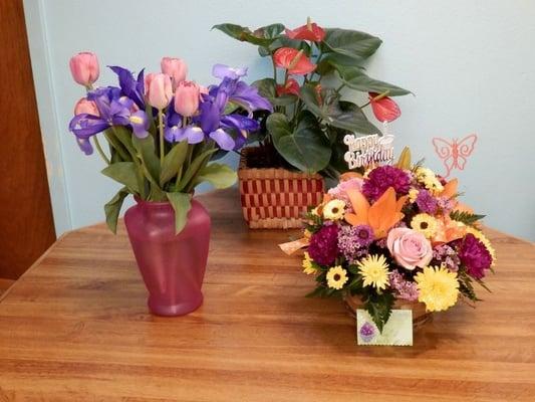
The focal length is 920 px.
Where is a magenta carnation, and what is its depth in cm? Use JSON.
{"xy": [385, 182], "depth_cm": 154.4}
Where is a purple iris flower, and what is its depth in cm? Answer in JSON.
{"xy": [109, 115], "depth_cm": 147.9}
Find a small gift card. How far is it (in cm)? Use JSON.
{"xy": [389, 330], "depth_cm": 153.1}
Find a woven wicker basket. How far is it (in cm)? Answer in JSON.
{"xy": [398, 305], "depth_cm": 152.2}
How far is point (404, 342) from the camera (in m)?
1.53
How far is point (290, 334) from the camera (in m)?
1.58
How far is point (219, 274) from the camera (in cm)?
179.5
